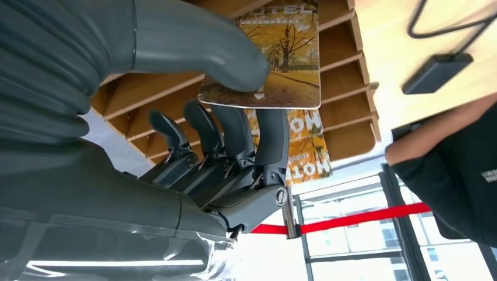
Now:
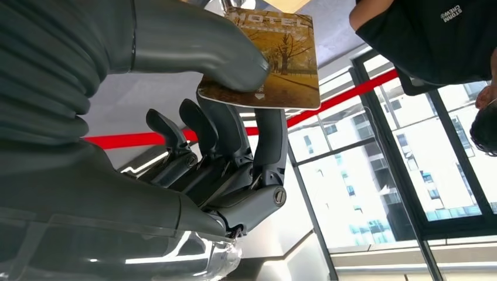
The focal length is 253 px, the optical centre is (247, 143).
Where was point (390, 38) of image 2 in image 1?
[426, 183]
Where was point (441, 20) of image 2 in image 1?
[483, 178]
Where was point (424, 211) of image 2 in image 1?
out of view
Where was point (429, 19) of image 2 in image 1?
[469, 174]
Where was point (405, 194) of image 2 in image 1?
out of view
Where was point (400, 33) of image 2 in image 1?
[437, 181]
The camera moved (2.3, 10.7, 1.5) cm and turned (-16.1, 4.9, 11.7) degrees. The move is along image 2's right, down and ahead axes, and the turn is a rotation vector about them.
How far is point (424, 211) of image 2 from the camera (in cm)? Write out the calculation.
Same point in image 1: out of view, so can't triangulate
Depth by eye ~ 293.7 cm
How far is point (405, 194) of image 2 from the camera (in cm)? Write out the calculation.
Same point in image 1: out of view, so can't triangulate
Depth by eye ~ 295.2 cm
